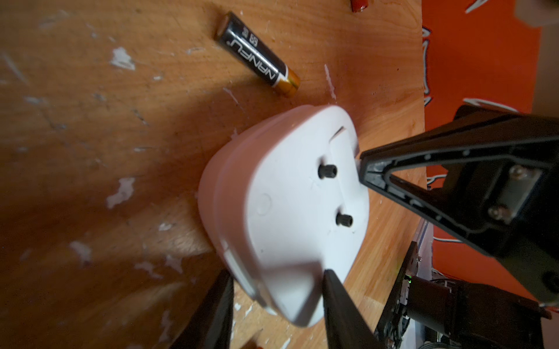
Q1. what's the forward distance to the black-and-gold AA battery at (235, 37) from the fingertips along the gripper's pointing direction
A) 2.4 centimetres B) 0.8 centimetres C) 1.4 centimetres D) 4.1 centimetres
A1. D

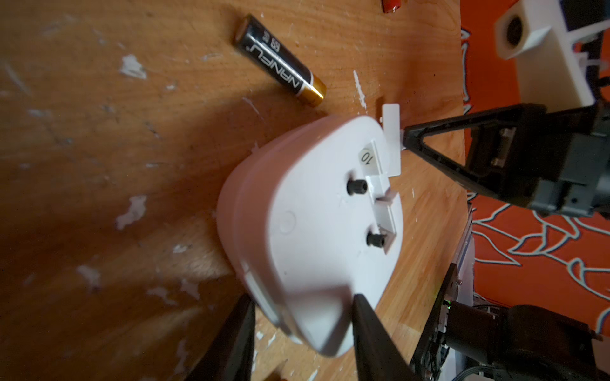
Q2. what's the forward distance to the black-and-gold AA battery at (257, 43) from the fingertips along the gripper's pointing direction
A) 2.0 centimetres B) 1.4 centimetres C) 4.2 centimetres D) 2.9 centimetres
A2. C

